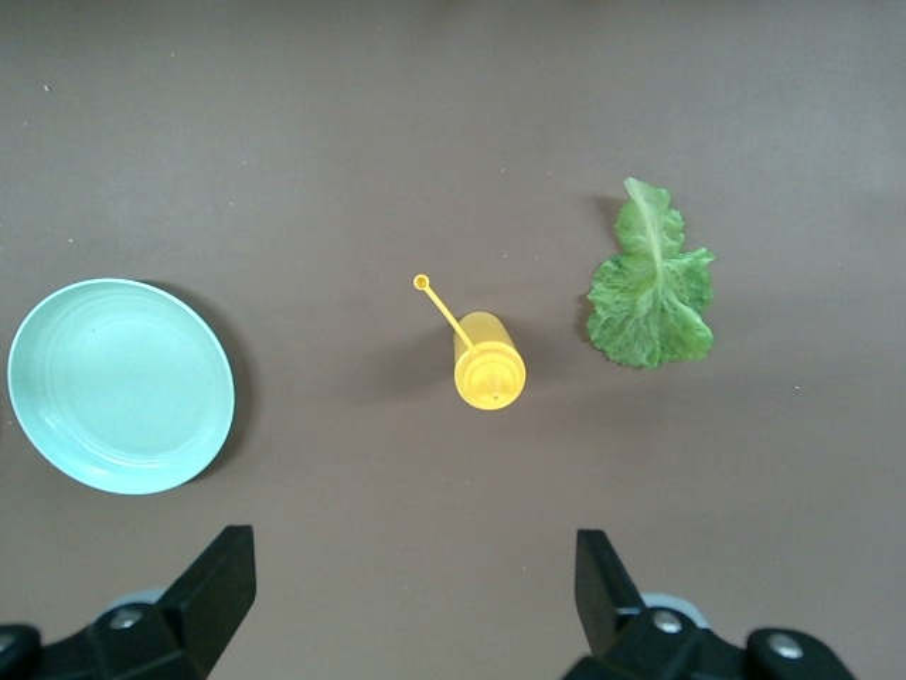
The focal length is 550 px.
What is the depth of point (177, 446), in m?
0.512
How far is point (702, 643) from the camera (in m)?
0.100
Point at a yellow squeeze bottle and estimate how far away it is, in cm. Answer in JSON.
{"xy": [489, 371], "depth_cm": 35.6}
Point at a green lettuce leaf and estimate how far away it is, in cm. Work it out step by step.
Position in the image: (651, 291)
Opposite edges: (650, 184), (650, 367)
Size in pixels = 367 - 184 = 183 px
Physical size ≈ 16.1 cm
Depth = focal length * physical size / size in pixels = 550 * 16.1 / 183 = 48.4 cm
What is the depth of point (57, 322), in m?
0.483
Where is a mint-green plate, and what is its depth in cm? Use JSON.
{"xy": [122, 386], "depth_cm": 50.3}
